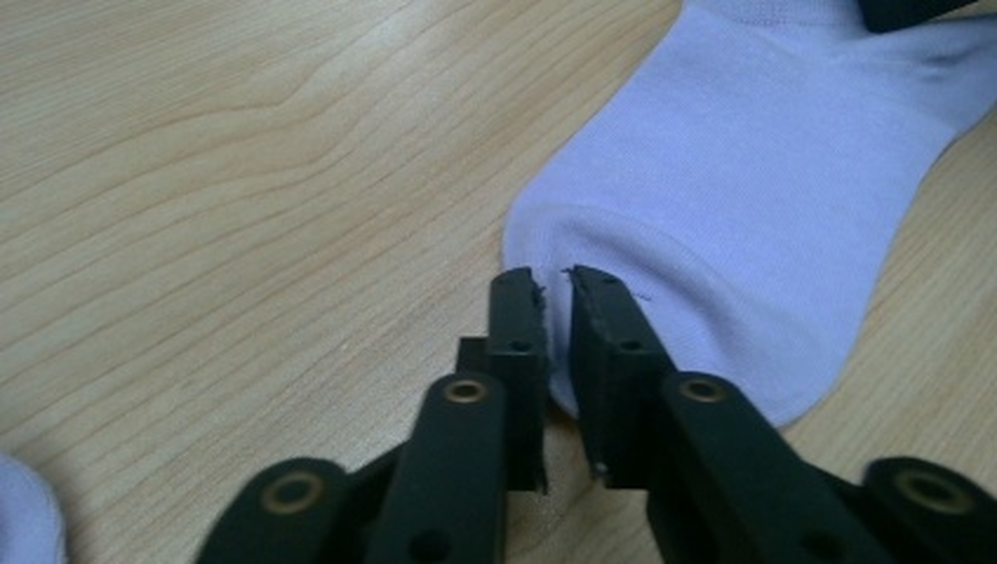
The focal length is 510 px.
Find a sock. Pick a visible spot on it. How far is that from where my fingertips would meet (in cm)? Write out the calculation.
Where the fingertips would meet: at (542, 316), depth ≈ 11.4 cm
Sock: at (727, 189), depth ≈ 12.2 cm
Forward = object depth − fingertip depth = 12.2 − 11.4 = 0.8 cm
Right of the fingertips ≈ 4.5 cm
Down from the fingertips ≈ -3.0 cm
Total distance = √(forward² + right² + down²) = √(0.8² + 4.5² + (-3.0)²) = 5.5 cm
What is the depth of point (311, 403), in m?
0.105
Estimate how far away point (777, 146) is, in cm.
13.3
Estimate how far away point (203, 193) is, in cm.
12.8
